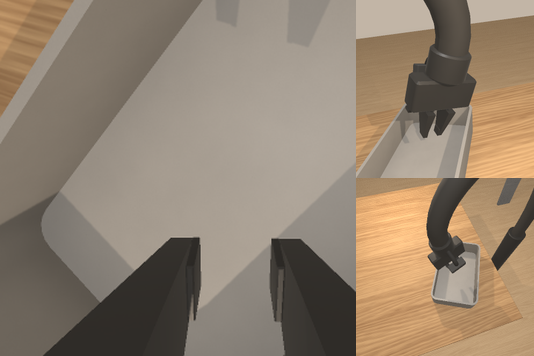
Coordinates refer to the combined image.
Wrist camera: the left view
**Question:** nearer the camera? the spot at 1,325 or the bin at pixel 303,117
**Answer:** The bin at pixel 303,117

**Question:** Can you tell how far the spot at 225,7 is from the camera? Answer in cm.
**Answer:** 16.9 centimetres

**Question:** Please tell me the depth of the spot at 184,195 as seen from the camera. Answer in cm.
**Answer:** 19.8 centimetres

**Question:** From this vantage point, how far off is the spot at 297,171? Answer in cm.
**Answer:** 16.8 centimetres

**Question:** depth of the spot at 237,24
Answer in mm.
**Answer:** 168 millimetres

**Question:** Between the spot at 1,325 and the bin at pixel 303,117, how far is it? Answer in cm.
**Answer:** 18.3 centimetres

